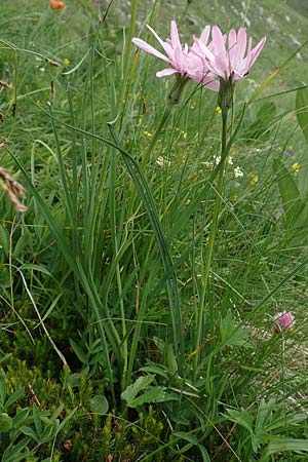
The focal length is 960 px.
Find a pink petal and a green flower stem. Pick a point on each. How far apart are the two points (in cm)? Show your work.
Pink petal: pixel (149, 48), depth ~ 51.1 cm
Green flower stem: pixel (210, 240), depth ~ 54.5 cm
Offset across the image ~ 10.8 cm
Depth offset = 54.5 - 51.1 = 3.4 cm
Total distance = sqrt(offset across the image**2 + depth offset**2) = sqrt(10.8**2 + 3.4**2) = 11.3 cm
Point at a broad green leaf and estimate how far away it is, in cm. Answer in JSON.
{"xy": [153, 396], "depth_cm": 54.6}
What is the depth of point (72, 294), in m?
0.626
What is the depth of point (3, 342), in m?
0.601
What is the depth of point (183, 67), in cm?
53.0
